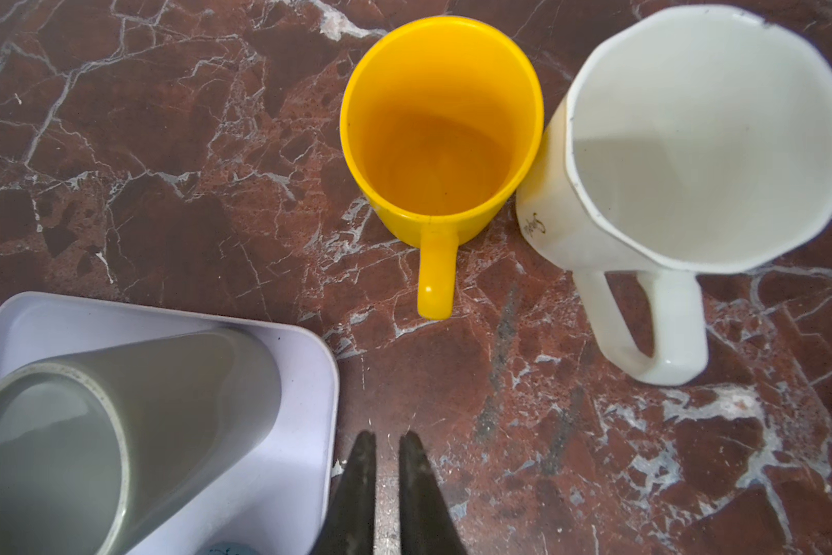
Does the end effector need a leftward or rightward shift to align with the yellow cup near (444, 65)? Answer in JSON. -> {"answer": "right"}
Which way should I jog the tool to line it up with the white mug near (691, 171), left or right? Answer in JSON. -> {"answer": "right"}
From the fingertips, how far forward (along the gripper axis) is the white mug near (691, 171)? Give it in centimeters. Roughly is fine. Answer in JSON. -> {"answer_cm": 9}
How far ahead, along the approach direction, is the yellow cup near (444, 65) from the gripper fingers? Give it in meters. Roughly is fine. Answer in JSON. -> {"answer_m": 0.12}
